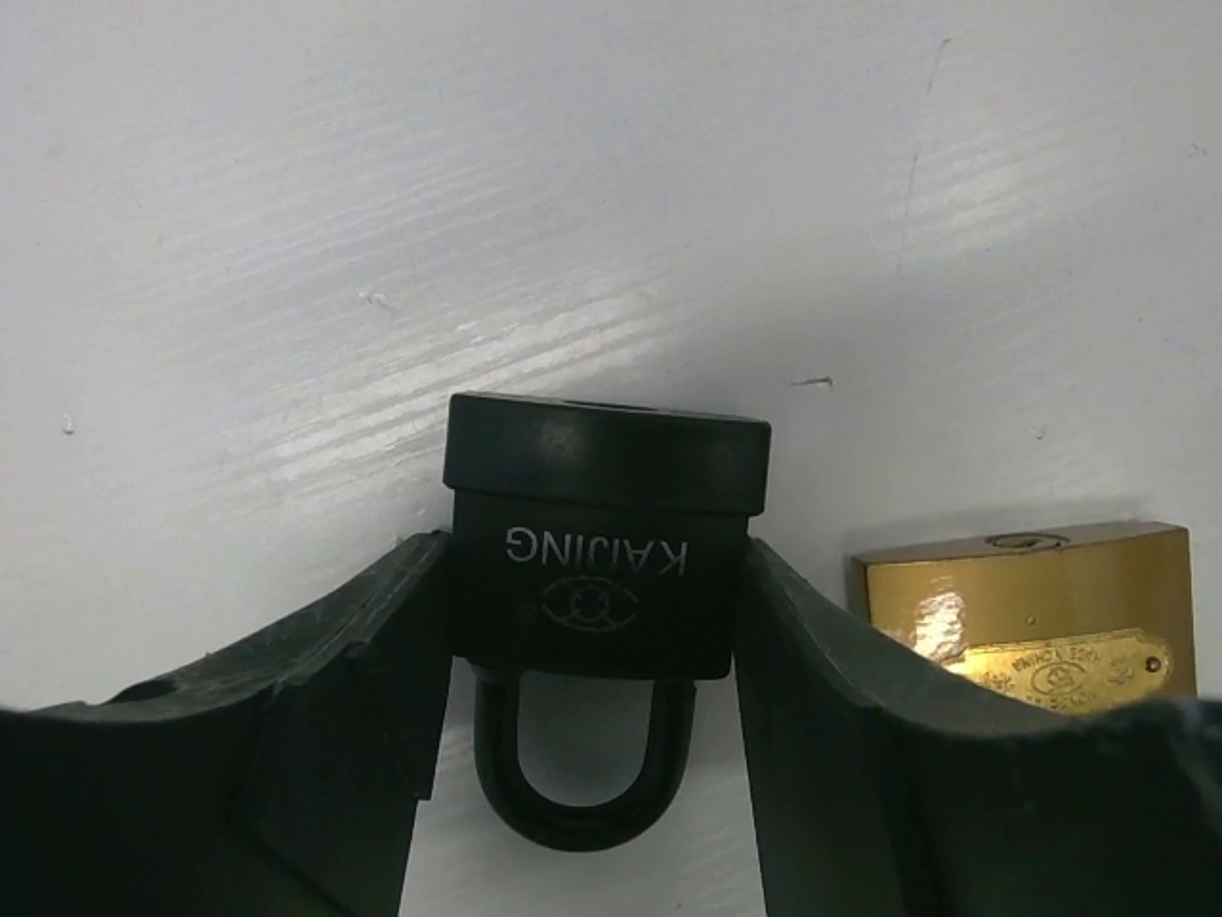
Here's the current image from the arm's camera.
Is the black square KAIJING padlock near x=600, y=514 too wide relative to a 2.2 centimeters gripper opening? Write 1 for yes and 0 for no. 1
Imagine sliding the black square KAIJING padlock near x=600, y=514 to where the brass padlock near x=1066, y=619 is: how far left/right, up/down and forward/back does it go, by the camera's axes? 9.0 centimeters right, 2.1 centimeters down and 1.4 centimeters forward
